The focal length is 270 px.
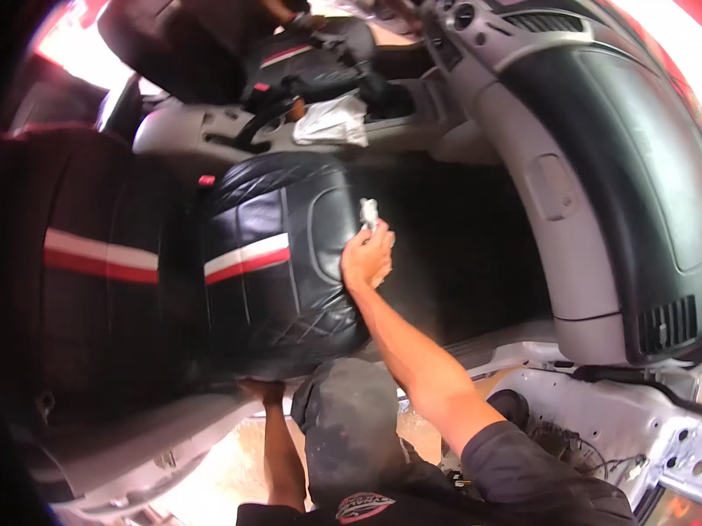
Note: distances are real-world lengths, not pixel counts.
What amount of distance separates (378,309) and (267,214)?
12.53 inches

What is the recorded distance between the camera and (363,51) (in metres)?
0.665

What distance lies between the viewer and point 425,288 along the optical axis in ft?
2.803

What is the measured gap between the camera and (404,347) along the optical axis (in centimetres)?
34.5

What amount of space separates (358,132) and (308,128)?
132 mm

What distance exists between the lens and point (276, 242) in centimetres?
54.2

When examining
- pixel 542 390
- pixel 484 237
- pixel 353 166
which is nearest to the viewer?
pixel 542 390

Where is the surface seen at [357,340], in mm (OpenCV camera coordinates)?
(11, 148, 505)

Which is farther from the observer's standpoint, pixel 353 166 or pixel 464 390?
pixel 353 166

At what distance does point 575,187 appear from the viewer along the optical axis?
26.2 centimetres

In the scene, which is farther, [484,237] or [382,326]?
[484,237]

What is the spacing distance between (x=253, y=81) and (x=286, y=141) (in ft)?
0.892

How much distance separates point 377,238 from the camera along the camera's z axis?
51.9 cm

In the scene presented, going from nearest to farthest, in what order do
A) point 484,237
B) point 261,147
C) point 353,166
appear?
1. point 261,147
2. point 353,166
3. point 484,237

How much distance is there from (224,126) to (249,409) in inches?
27.85

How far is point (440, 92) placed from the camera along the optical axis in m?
0.590

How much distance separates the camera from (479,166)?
0.745m

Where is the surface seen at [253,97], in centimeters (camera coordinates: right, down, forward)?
(-30.3, -48.5, 65.4)

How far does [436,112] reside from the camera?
1.921 ft

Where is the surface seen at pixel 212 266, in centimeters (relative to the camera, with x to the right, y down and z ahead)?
(-32.3, 0.6, 57.2)

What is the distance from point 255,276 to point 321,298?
0.152 m

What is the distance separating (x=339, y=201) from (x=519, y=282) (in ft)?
2.541

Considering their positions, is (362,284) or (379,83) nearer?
(362,284)
